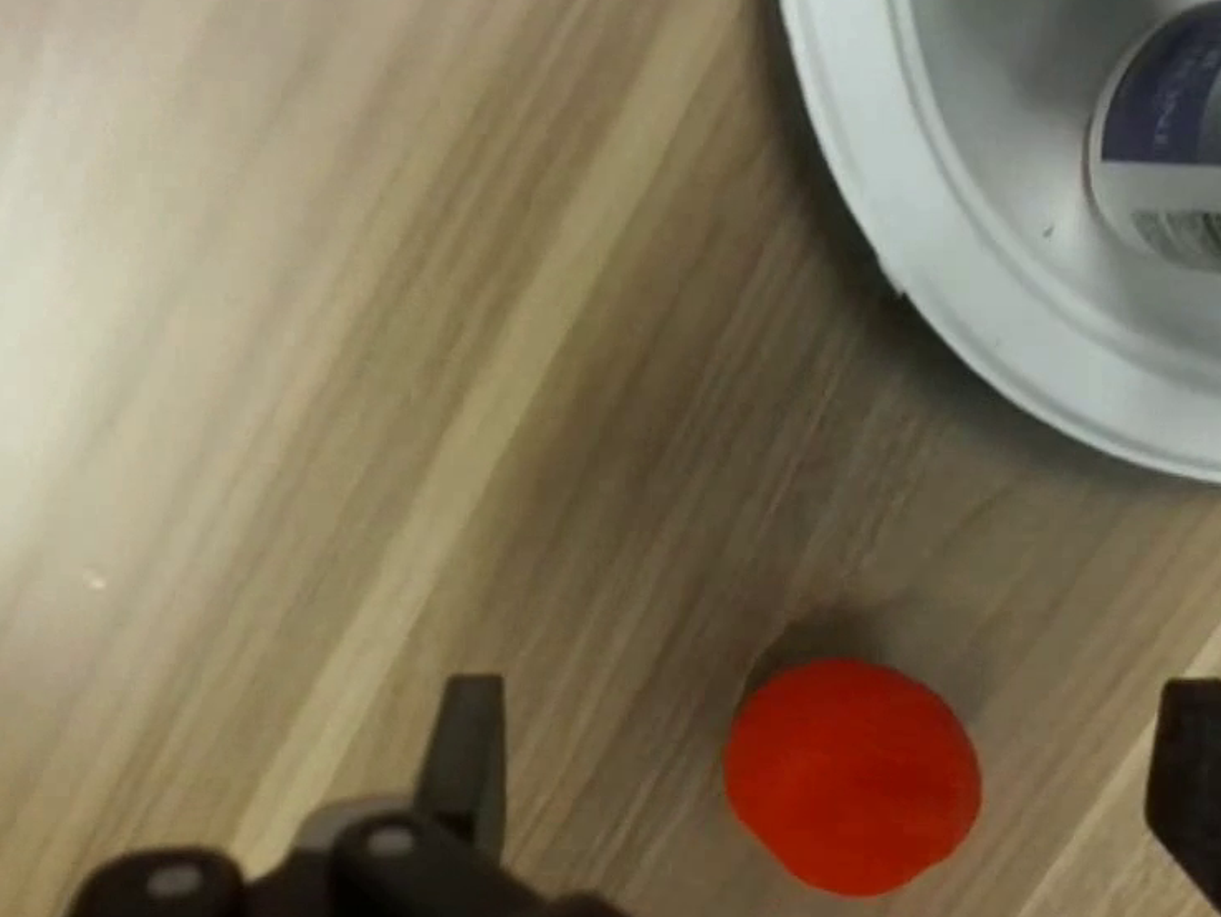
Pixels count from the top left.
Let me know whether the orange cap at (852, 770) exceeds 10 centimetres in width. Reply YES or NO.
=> NO
